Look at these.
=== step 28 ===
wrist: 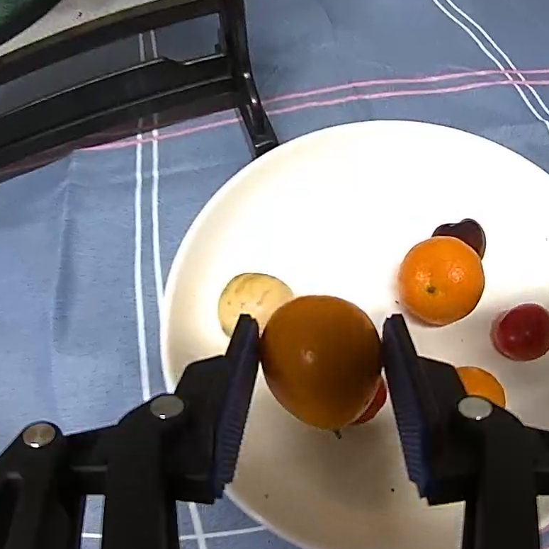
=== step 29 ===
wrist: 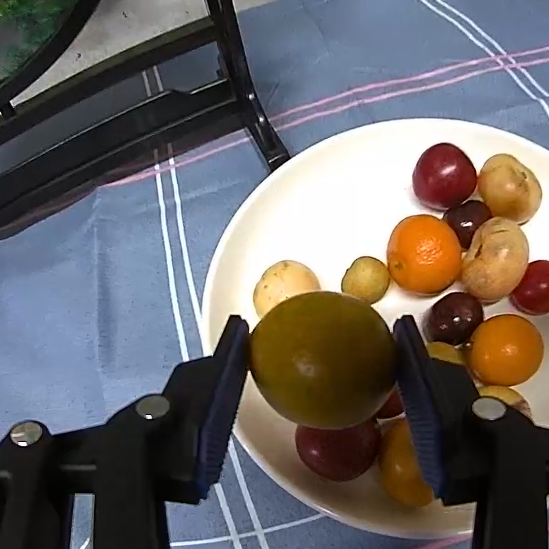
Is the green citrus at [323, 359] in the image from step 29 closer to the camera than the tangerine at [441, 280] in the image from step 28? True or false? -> true
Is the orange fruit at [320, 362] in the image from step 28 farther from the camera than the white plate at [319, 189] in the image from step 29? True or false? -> false
